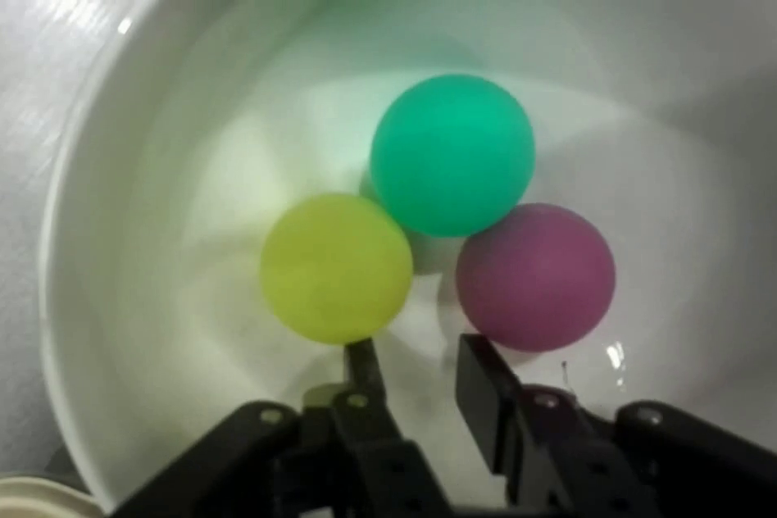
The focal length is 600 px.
Query: Cutting the photo along a vertical line between the yellow ball @ (338, 256) and the pinkish-magenta ball @ (534, 265), which half, right or left, would the yellow ball @ (338, 256) end up in?
Result: left
Query: In a left-to-right scan of the image, is the white bowl @ (243, 87) met after or before the midpoint?
Result: before
Query: From which side of the photo should a sideways-moving cover start so that the yellow ball @ (338, 256) stays visible longer than the pinkish-magenta ball @ (534, 265), left or right?
Result: right
Query: Scanning the photo from top to bottom, which of the green ball @ (454, 150) or the pinkish-magenta ball @ (534, 265) would you reach first?
Result: the green ball
Query: Would you need to add to the white bowl @ (243, 87)'s x-coordinate to reach the centre's x?
Result: yes
